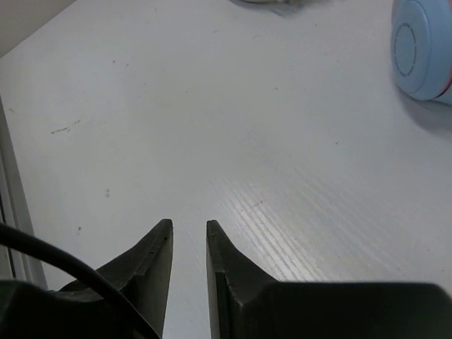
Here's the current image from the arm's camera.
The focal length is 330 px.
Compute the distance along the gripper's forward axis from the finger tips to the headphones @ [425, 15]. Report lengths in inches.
4.5 in

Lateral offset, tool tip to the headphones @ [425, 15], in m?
Right: 0.134 m

